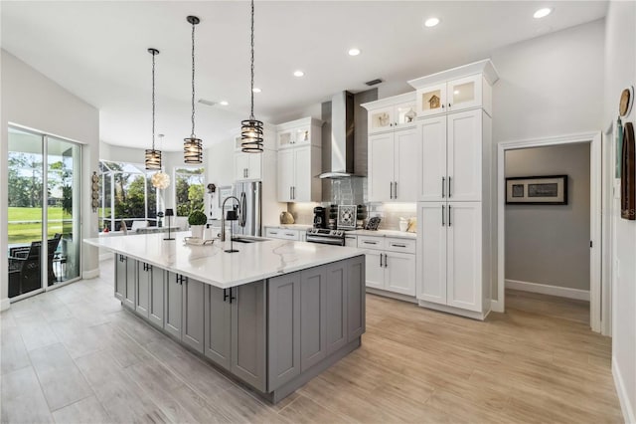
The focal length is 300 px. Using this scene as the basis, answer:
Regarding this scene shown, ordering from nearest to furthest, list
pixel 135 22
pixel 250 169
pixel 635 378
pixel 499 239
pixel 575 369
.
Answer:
pixel 635 378
pixel 575 369
pixel 135 22
pixel 499 239
pixel 250 169

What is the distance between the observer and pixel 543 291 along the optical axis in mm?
4609

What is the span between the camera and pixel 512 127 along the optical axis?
3725 millimetres

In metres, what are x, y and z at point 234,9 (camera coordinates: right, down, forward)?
(-0.82, -1.98, 2.97)

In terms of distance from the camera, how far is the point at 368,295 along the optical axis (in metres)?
4.59

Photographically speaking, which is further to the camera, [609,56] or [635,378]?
[609,56]

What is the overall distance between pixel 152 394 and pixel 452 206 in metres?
3.49

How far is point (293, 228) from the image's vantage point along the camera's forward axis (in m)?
5.40

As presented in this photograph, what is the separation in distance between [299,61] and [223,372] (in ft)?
12.3

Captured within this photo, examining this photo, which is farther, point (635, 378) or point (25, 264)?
point (25, 264)

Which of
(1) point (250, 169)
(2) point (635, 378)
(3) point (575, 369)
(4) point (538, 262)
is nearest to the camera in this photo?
(2) point (635, 378)

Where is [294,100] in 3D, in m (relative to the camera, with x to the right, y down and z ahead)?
(-0.43, -2.07, 5.63)

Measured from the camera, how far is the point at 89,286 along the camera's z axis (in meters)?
5.04

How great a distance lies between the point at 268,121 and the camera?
6.75 m

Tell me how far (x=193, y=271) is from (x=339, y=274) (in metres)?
1.20

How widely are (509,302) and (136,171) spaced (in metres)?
10.2

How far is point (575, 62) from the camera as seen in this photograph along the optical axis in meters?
3.37

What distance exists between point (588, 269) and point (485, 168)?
92.2 inches

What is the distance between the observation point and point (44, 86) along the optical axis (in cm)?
447

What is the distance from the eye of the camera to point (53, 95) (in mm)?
4660

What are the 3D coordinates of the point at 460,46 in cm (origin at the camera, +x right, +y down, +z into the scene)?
(176, -204, 375)

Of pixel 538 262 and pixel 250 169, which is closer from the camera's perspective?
pixel 538 262

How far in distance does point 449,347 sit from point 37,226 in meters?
5.83
